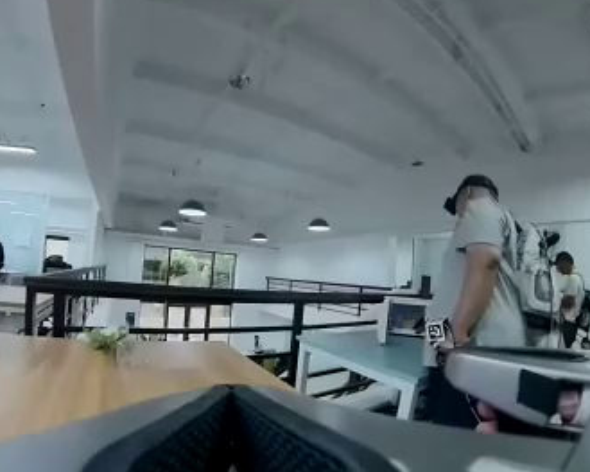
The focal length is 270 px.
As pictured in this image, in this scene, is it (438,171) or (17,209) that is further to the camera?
(438,171)

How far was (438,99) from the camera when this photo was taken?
3728 millimetres

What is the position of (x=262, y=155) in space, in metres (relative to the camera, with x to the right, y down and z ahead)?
(-0.665, -1.767, 5.781)

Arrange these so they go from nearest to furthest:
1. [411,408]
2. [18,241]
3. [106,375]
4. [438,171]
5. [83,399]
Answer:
[83,399] → [106,375] → [411,408] → [18,241] → [438,171]

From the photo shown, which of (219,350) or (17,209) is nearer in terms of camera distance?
(219,350)

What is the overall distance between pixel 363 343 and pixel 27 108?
5.967m

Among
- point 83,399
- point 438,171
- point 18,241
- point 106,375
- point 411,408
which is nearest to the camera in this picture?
point 83,399

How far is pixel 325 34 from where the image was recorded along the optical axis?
2695 mm

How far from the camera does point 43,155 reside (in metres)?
3.912

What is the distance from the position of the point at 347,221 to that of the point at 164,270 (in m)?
5.095

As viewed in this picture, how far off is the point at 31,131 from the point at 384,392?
7084 millimetres

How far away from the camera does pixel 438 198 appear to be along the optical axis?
5.864m

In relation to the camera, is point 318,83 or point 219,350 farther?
point 318,83

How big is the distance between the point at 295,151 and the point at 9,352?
5.584m

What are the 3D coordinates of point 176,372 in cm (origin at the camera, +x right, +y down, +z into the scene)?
(-39.6, 47.5, 80.1)

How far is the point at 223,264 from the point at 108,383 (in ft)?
22.260

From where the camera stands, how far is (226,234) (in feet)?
23.931

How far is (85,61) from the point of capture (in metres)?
1.040

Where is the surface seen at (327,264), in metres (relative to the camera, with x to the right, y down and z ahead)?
(0.887, 0.773, 7.427)

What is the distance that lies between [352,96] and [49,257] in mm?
4841

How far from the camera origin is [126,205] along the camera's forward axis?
20.780 feet

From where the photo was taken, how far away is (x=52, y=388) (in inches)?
18.68

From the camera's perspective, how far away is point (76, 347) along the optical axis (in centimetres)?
81.6
